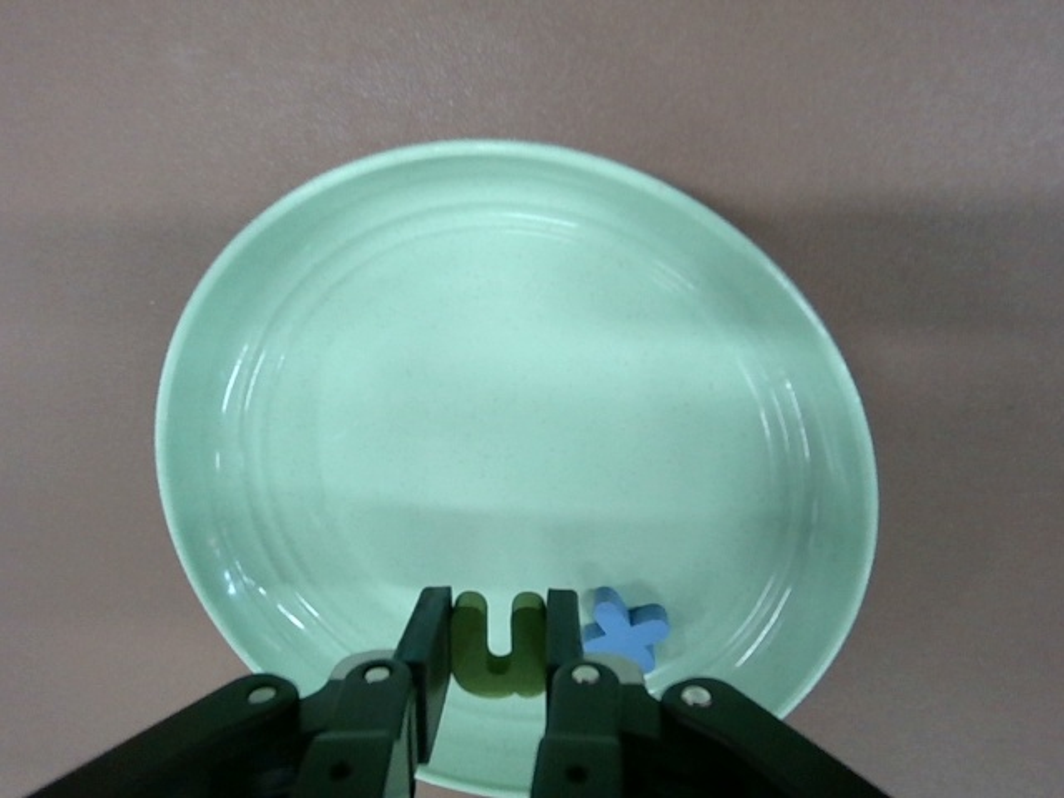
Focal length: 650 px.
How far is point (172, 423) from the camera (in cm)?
18.3
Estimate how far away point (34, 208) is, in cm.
19.5
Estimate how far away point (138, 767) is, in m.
0.092
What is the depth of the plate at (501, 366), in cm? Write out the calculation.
Physical size: about 18.6 cm
Edge pixels: (159, 404), (868, 438)
Size in pixels = sqrt((868 - 159)^2 + (438 - 404)^2) = 710 px
Depth = focal length * physical size / size in pixels = 650 * 18.6 / 710 = 17.0 cm
